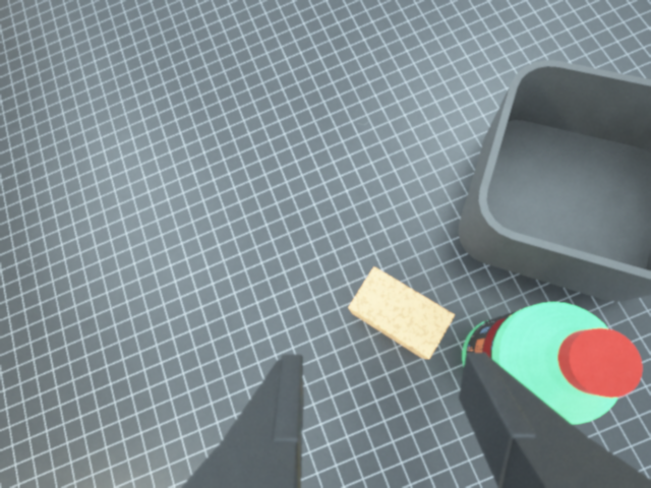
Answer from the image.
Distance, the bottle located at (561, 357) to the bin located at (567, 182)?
22.0 cm.

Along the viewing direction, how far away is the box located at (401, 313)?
30.6 cm.

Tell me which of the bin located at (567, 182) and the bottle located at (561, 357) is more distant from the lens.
The bin.

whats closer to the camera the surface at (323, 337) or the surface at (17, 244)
The surface at (323, 337).

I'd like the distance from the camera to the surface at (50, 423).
36.4 cm.

